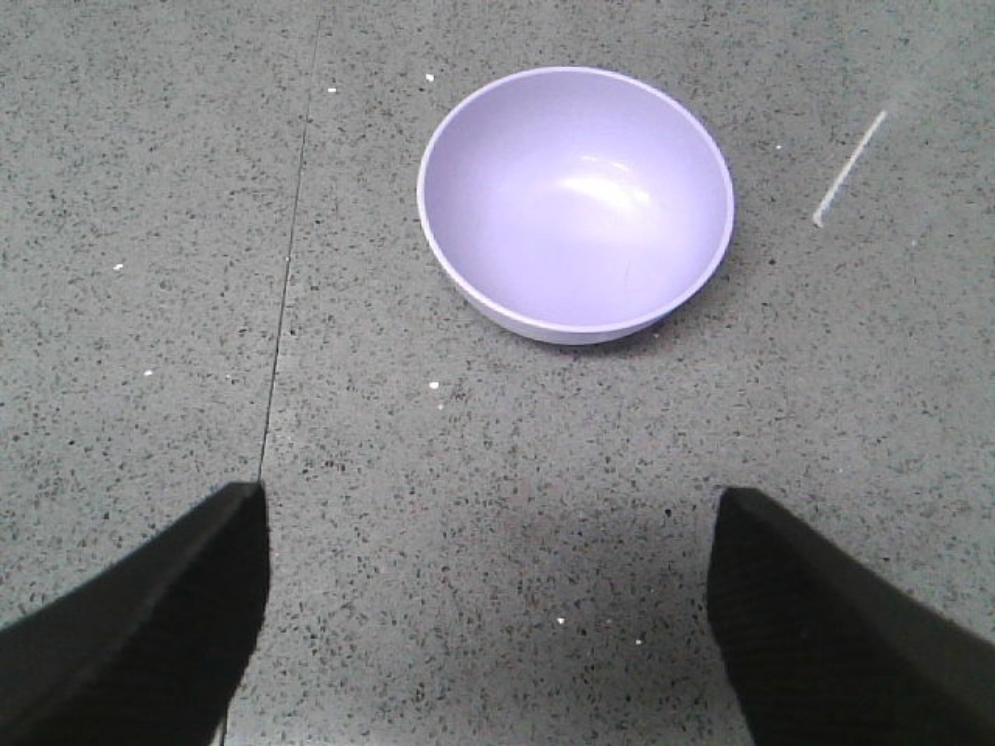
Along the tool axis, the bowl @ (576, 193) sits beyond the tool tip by 27.3 cm.
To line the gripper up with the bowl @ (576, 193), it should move 4.1 cm to the right and 0.7 cm up.
